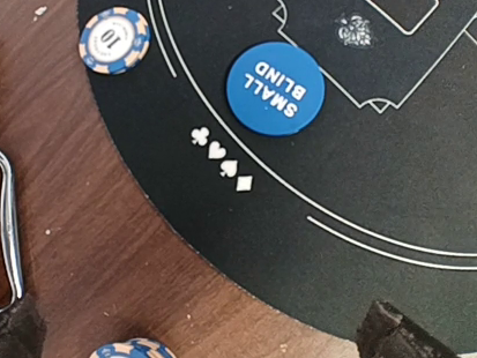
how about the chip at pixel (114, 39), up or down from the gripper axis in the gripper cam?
The gripper should go up.
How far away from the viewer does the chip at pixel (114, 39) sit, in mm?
209 millimeters, roughly.
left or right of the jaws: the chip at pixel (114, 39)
Left, judging by the image.
